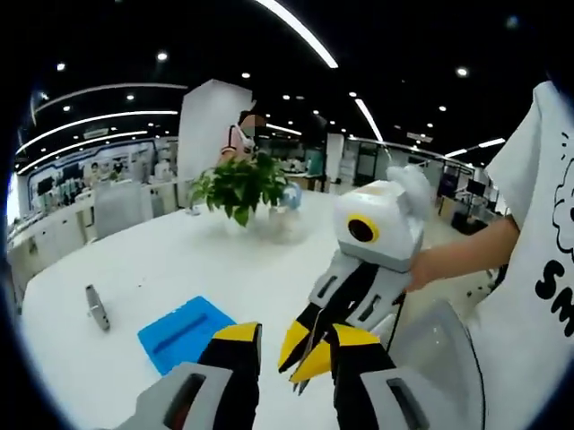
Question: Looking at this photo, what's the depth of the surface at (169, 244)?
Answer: 24.6 in

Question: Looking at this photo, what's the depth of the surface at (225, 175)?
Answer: 24.8 in

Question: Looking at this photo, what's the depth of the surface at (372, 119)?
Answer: 166.8 in

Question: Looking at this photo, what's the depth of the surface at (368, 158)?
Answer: 214.2 in

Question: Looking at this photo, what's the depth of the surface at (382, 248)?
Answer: 5.2 in

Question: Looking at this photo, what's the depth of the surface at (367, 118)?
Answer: 170.5 in

